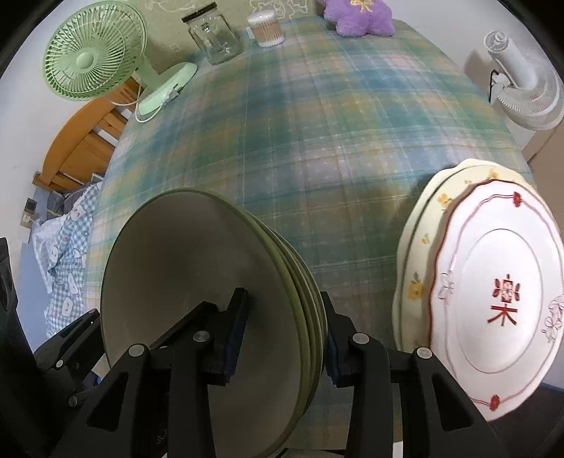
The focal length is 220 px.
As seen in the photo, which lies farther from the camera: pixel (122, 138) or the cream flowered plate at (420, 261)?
pixel (122, 138)
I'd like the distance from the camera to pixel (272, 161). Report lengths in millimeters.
209
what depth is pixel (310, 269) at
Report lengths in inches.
6.7
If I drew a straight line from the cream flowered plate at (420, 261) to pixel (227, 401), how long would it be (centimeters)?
14.3
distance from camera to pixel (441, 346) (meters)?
0.087
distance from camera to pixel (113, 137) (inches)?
22.0
